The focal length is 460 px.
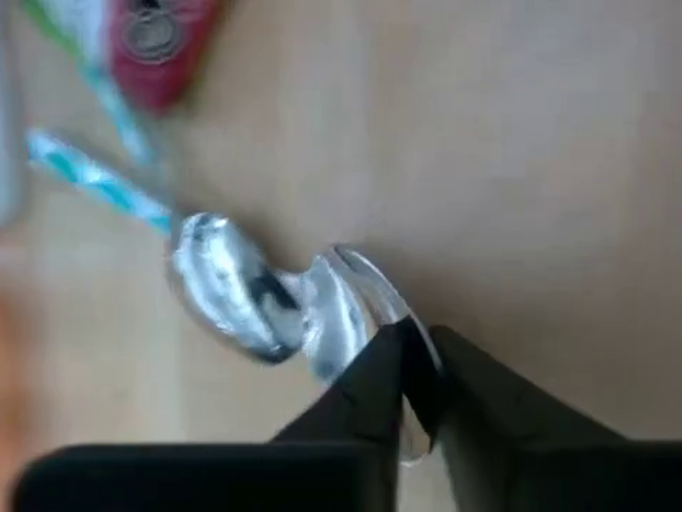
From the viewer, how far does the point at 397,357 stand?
0.281 feet

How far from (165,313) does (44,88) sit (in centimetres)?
10.6

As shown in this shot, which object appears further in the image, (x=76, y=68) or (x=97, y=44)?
(x=76, y=68)

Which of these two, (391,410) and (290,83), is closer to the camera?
(391,410)

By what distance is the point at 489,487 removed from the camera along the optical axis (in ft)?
0.21

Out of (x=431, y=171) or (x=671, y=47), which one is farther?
(x=431, y=171)

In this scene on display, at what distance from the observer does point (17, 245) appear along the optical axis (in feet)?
0.72

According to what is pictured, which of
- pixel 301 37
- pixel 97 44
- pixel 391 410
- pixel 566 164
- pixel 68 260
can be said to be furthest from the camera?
pixel 68 260

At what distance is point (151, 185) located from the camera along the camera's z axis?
0.518ft

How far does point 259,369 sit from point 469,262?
0.07 m

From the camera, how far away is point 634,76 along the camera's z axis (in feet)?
0.26

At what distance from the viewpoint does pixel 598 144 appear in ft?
0.28

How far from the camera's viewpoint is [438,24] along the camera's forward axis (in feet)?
0.32

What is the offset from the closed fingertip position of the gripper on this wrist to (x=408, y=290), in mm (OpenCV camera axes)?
(0, -12, 3)

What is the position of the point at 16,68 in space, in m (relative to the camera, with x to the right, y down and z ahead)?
(-0.134, -0.077, 0.198)

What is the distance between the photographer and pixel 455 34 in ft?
0.32

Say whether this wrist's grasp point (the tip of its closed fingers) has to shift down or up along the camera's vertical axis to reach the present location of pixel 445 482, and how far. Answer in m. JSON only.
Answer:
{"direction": "down", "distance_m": 0.036}

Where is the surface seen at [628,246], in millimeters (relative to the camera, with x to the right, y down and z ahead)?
(55, -2, 84)

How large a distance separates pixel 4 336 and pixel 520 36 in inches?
10.34

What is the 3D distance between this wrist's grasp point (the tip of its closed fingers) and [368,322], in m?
0.01

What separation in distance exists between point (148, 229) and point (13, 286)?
112 millimetres

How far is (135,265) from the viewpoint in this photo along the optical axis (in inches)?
6.70

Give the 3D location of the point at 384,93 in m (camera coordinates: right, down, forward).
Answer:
(0.010, -0.038, 0.108)

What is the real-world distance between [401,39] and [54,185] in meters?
0.16

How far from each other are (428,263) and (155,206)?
9.6cm

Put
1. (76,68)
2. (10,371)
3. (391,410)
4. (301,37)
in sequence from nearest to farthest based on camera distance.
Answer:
(391,410), (301,37), (76,68), (10,371)

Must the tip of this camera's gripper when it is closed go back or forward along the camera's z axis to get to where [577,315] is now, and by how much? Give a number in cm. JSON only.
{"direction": "back", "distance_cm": 1.8}
